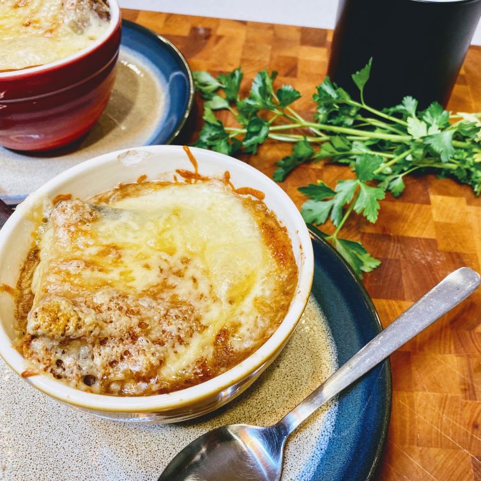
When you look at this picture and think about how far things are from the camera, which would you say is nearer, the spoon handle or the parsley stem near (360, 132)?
the spoon handle
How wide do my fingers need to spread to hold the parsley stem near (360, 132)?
0.1 inches
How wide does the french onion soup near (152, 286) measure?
4.2 inches
